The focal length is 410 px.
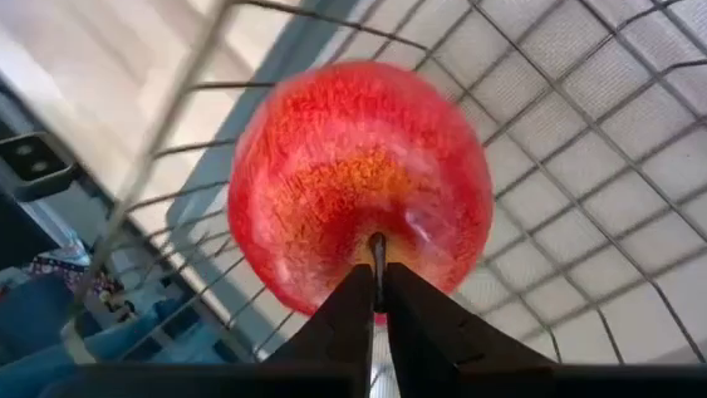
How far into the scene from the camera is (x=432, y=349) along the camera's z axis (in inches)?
2.58

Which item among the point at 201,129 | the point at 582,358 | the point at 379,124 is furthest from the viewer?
the point at 201,129

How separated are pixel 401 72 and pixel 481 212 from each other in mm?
43

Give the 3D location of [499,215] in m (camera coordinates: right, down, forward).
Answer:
(0.077, 0.009, 0.217)

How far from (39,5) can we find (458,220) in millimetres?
354

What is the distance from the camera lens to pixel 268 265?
113 millimetres

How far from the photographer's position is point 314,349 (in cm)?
6.1

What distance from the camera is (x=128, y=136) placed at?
12.02 inches

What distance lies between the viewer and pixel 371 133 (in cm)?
9.8

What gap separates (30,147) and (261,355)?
0.831ft

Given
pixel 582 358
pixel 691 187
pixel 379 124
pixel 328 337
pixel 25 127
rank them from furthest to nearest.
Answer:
pixel 25 127 > pixel 582 358 > pixel 691 187 > pixel 379 124 > pixel 328 337

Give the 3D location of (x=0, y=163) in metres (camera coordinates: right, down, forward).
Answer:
(-0.269, -0.027, 0.296)

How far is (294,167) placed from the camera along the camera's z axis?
4.04 inches

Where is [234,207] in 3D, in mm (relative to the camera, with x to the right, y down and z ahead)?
(-34, 3, 113)

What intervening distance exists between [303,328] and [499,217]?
17.3cm

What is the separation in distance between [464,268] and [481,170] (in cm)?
2.7

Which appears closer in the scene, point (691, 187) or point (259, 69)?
point (691, 187)

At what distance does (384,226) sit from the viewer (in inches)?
4.10

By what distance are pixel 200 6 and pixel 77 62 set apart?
0.13 metres

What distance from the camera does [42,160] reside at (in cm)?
31.5

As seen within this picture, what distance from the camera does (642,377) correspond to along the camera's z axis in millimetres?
35

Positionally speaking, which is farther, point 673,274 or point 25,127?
point 25,127

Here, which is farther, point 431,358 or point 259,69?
point 259,69
